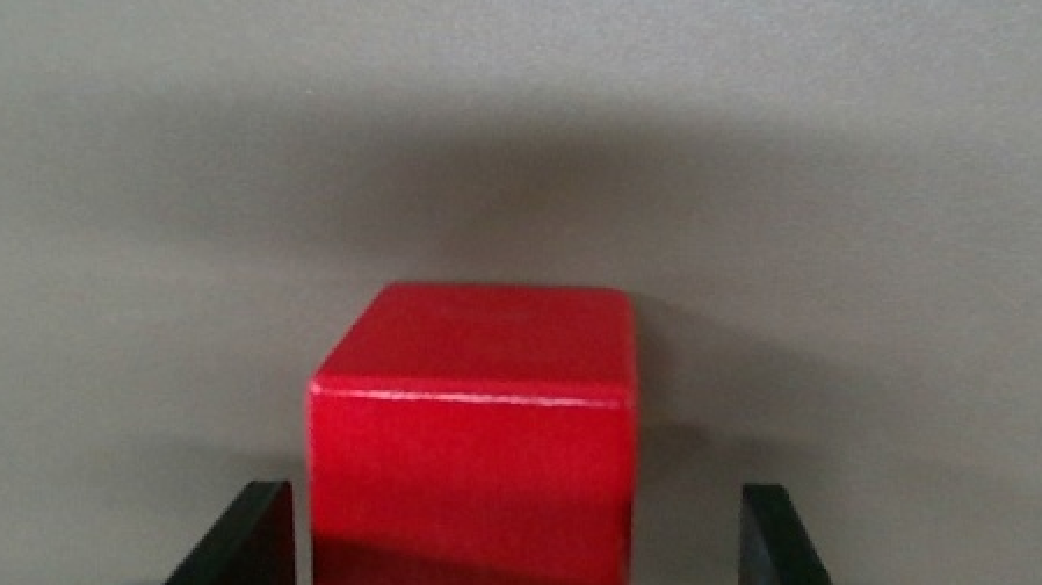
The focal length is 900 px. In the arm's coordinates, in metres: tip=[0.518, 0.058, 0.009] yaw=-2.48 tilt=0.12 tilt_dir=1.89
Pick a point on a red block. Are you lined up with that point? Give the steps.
Red block: at (476, 474)
Where the gripper would land: (517, 517)
Error right in the picture ≈ -0.002 m
Error up in the picture ≈ 0.025 m
Picture right, in the arm's axes = (cos(yaw), sin(yaw)) = (cos(-2.48), sin(-2.48)) = (-0.789, -0.614)
Picture up, in the arm's axes = (-sin(yaw), cos(yaw)) = (0.614, -0.789)
Move = error right × picture right + error up × picture up = -0.002 × (-0.789, -0.614) + 0.025 × (0.614, -0.789) = (0.017, -0.018) m
Target = tip + move = (0.518, 0.058) + (0.017, -0.018) = (0.535, 0.040) m
Length of the move = √(0.017² + (-0.018)²) = 0.025 m
Lined up (within 0.02 m)? 0.025 ≥ 0.02, so no
